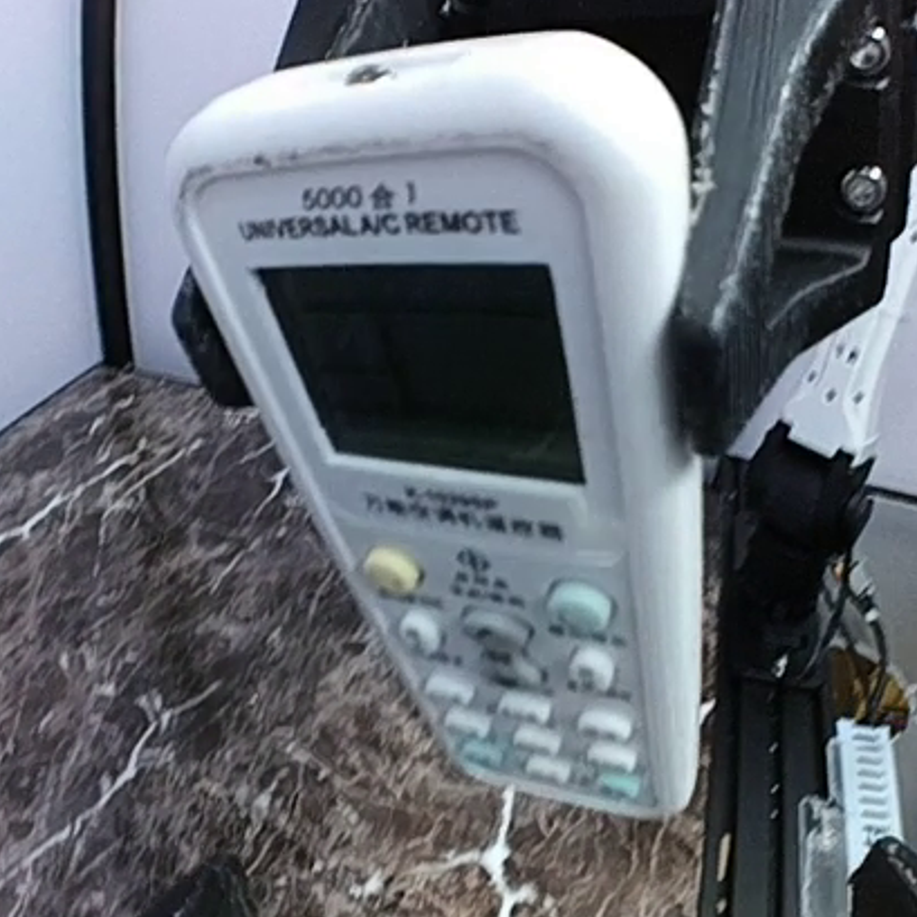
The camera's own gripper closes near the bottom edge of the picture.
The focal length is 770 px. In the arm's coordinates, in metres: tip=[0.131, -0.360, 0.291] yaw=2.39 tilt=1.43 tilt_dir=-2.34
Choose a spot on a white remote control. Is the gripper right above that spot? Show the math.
White remote control: at (436, 234)
Going straight down, the gripper lands at: (558, 897)
Error right in the picture ≈ -0.020 m
Error up in the picture ≈ 0.008 m
Picture right, in the arm's axes = (cos(yaw), sin(yaw)) = (cos(2.39), sin(2.39)) = (-0.731, 0.683)
Picture up, in the arm's axes = (-sin(yaw), cos(yaw)) = (-0.683, -0.731)
Move = error right × picture right + error up × picture up = -0.020 × (-0.731, 0.683) + 0.008 × (-0.683, -0.731) = (0.009, -0.020) m
Target = tip + move = (0.131, -0.360) + (0.009, -0.020) = (0.140, -0.380) m
Length of the move = √(0.009² + (-0.020)²) = 0.022 m
Lined up (within 0.02 m)? 0.022 ≥ 0.02, so no
